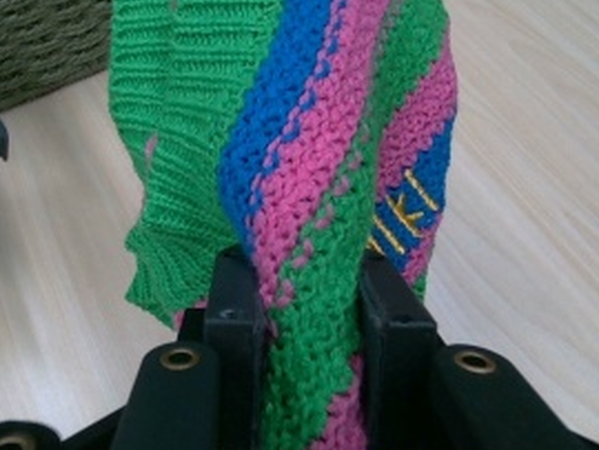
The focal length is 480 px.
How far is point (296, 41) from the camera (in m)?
0.091
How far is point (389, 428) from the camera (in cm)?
7.6
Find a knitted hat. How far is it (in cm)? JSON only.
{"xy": [285, 78], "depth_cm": 9.0}
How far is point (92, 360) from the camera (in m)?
0.265
